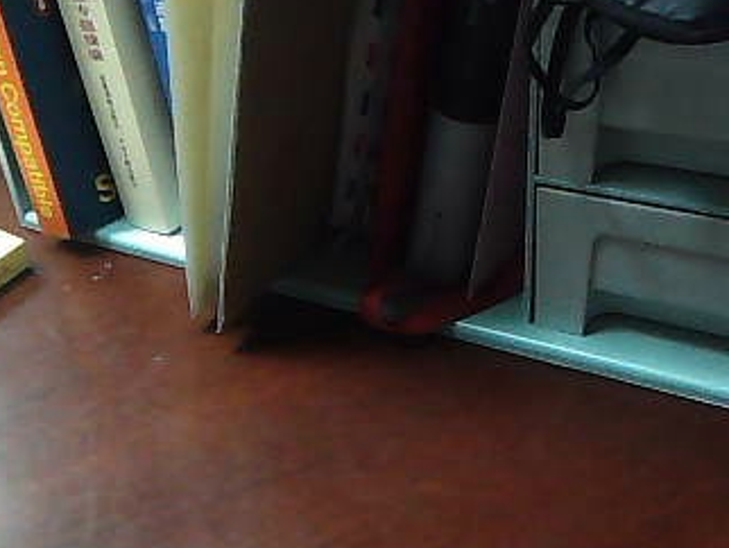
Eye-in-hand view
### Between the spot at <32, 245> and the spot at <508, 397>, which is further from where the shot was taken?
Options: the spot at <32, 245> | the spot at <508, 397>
the spot at <32, 245>

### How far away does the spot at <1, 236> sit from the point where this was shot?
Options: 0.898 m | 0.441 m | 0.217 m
0.441 m

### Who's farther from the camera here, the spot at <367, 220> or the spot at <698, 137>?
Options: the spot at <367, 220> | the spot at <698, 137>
the spot at <367, 220>

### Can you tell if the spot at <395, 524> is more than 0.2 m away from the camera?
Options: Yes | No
Yes

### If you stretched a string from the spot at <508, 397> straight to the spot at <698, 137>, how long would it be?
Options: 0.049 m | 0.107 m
0.107 m

